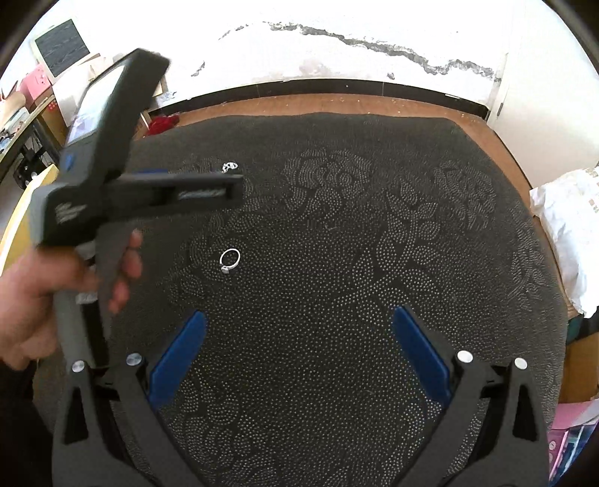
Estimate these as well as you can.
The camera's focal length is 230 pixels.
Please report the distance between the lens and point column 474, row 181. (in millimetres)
207
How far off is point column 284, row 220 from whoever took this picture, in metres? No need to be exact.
0.20
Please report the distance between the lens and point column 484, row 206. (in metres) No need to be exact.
0.19
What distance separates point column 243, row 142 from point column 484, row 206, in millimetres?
299
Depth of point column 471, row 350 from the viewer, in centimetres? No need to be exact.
13
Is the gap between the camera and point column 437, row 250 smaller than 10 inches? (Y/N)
Y
